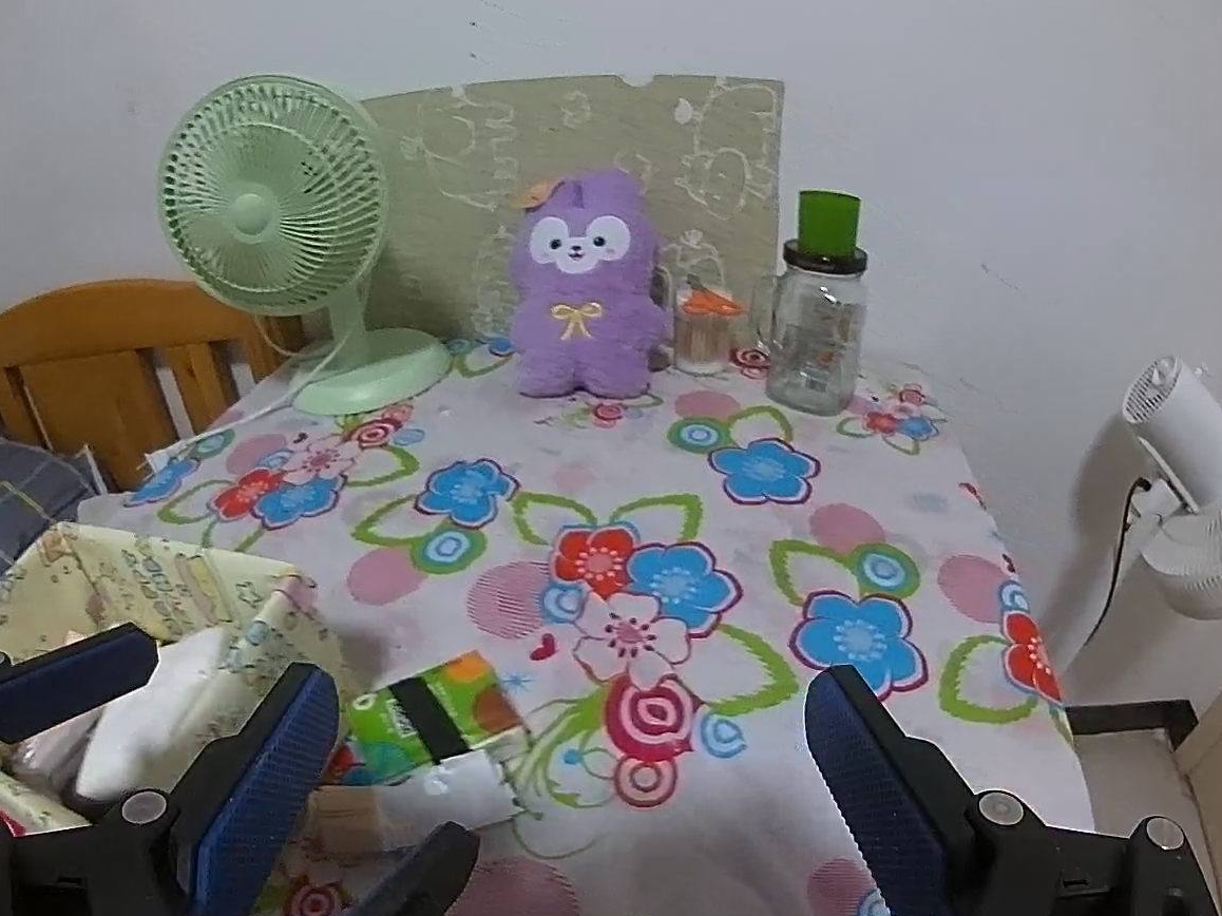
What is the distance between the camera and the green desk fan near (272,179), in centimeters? 42.6 cm, roughly.
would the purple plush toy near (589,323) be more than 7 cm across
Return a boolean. True
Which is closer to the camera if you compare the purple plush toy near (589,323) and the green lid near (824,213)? the green lid
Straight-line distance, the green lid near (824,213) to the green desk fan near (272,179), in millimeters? Somewhere around 433 mm.
